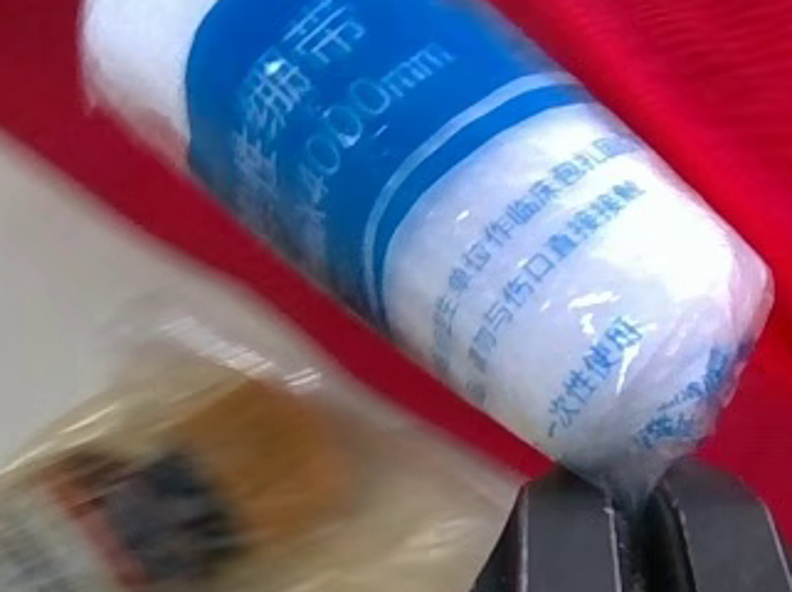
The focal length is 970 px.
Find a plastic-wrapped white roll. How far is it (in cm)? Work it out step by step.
Location: (275, 30)
Edge pixels: (317, 277), (521, 35)
Size in the image = √((521 − 317)² + (277 − 35)²) = 317 px
Real size ≈ 3.1 cm
Distance = focal length × real size ÷ size in the image = 970 × 3.1 ÷ 317 = 9.5 cm
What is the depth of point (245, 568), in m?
0.122
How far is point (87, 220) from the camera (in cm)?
14.3
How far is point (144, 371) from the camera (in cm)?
13.5
